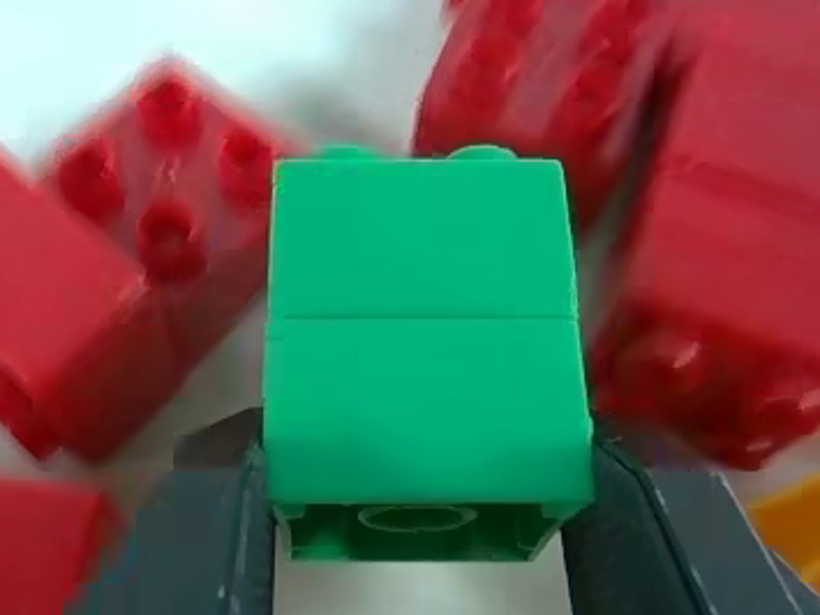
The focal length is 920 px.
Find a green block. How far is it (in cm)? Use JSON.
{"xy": [423, 357], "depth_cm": 8.8}
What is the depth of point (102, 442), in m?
0.13
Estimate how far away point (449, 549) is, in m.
0.10
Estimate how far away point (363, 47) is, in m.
0.16
